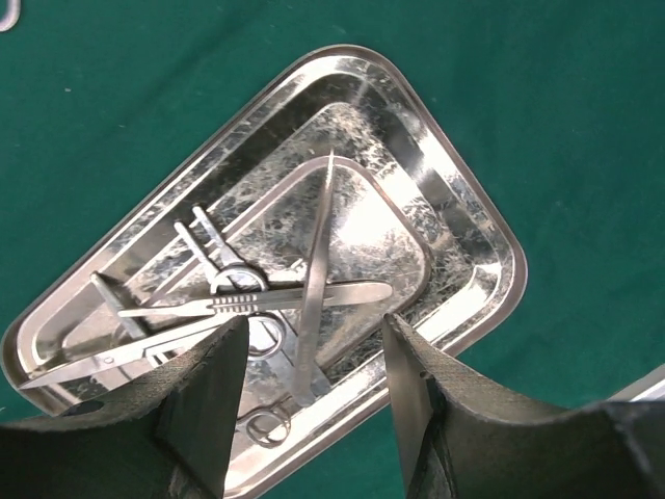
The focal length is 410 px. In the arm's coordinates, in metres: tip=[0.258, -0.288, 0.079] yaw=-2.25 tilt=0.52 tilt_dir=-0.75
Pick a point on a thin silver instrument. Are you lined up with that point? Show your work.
Thin silver instrument: pixel (317, 269)
Going straight down, the gripper lands at: (316, 262)
Gap right in the picture ≈ 0.001 m
Gap up in the picture ≈ -0.004 m
Picture right, in the arm's axes = (cos(yaw), sin(yaw)) = (cos(-2.25), sin(-2.25)) = (-0.628, -0.778)
Picture up, in the arm's axes = (-sin(yaw), cos(yaw)) = (0.778, -0.628)
Move = gap right × picture right + gap up × picture up = 0.001 × (-0.628, -0.778) + (-0.004) × (0.778, -0.628) = (-0.004, 0.002) m
New position = tip + move = (0.258, -0.288) + (-0.004, 0.002) = (0.254, -0.286) m
Length of the move = √((-0.004)² + 0.002²) = 0.004 m
Lined up (within 0.02 m)? 0.004 < 0.02, so yes
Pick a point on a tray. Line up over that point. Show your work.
Tray: pixel (437, 241)
Going straight down, the gripper lands at: (316, 262)
Gap right in the picture ≈ 0.063 m
Gap up in the picture ≈ 0.010 m
Picture right, in the arm's axes = (cos(yaw), sin(yaw)) = (cos(-2.25), sin(-2.25)) = (-0.628, -0.778)
Picture up, in the arm's axes = (-sin(yaw), cos(yaw)) = (0.778, -0.628)
Move = gap right × picture right + gap up × picture up = 0.063 × (-0.628, -0.778) + 0.010 × (0.778, -0.628) = (-0.032, -0.055) m
New position = tip + move = (0.258, -0.288) + (-0.032, -0.055) = (0.226, -0.343) m
Length of the move = √((-0.032)² + (-0.055)²) = 0.064 m
Lined up before moving (within 0.02 m)? 0.064 ≥ 0.02, so no
